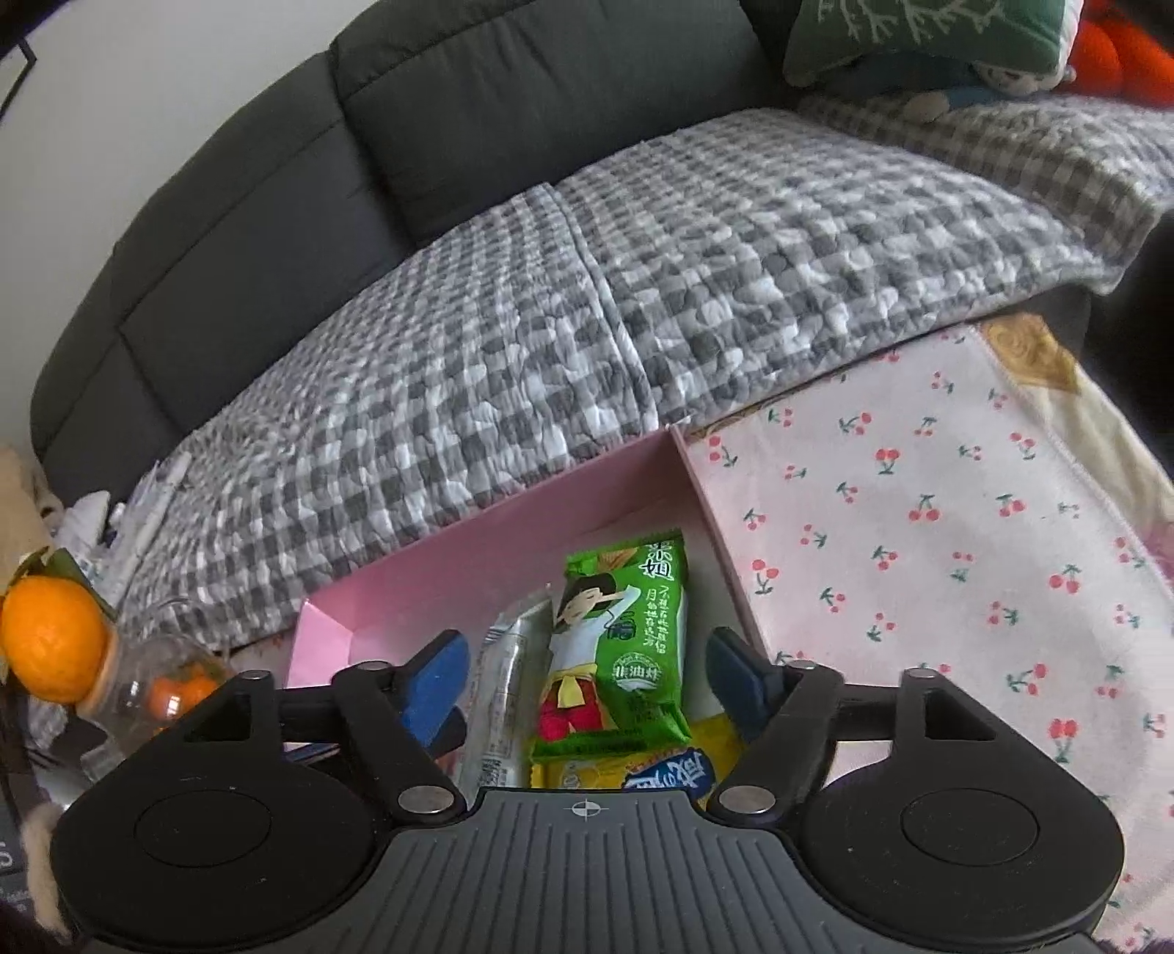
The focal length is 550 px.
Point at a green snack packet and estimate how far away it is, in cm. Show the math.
Position in the image: (617, 643)
Edge pixels: (551, 646), (683, 644)
Size in pixels = sqrt((683 - 551)^2 + (646 - 644)^2) = 132 px
True size ≈ 4.7 cm
Distance = focal length * true size / size in pixels = 550 * 4.7 / 132 = 19.6 cm
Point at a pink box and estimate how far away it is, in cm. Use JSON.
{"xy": [462, 574], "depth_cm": 30.6}
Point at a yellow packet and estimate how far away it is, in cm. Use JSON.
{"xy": [695, 766], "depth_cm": 17.6}
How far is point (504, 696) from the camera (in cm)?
22.1
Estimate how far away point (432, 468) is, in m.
0.319
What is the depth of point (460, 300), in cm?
43.5
